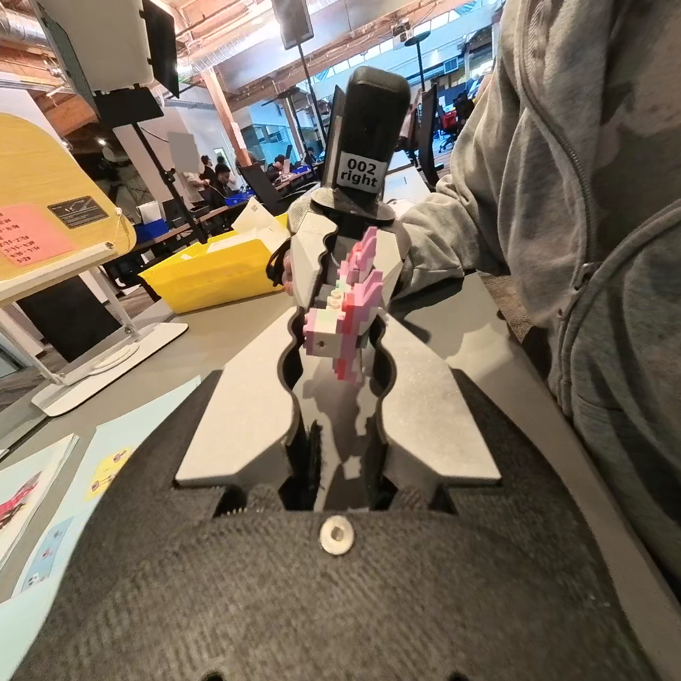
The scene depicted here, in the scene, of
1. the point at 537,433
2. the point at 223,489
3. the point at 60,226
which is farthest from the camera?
the point at 60,226

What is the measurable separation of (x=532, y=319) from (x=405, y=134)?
13.490 feet

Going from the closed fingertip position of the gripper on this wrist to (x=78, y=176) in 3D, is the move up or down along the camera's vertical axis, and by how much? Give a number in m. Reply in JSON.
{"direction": "up", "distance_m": 0.264}

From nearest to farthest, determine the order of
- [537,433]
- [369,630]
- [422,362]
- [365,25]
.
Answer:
[369,630] → [422,362] → [537,433] → [365,25]

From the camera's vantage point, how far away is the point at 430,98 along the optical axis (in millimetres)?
1718

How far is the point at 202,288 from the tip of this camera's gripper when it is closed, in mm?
499

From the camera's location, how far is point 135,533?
0.176 ft

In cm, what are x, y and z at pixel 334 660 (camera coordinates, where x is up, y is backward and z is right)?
(-4.2, -3.8, -0.1)

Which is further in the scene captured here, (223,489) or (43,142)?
(43,142)

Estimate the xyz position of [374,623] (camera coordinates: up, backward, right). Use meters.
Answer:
(-0.040, -0.041, 0.005)

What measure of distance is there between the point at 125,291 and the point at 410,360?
223.00 inches

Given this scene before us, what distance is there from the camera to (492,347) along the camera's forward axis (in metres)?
0.25

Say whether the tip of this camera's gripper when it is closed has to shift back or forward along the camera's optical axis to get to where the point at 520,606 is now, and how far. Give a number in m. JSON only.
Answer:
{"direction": "back", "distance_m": 0.110}

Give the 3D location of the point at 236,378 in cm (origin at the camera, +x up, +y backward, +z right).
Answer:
(-1.2, -9.0, -3.3)

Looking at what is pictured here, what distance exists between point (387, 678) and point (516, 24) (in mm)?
304

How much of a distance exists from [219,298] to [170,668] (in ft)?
1.95

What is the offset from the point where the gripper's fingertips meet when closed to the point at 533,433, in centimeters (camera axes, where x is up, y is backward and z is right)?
(-7.3, -2.7, 12.1)

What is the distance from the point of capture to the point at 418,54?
16.003 feet

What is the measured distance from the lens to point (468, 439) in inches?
2.82

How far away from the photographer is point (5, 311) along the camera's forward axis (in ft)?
10.16

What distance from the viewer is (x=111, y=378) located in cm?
42.7

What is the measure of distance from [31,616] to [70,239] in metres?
0.50

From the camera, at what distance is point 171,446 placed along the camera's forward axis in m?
0.07

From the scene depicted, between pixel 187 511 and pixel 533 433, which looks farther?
pixel 533 433

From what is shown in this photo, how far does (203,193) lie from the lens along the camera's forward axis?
155.60 inches

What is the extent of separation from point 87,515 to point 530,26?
462mm

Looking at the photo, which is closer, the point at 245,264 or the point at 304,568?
the point at 304,568
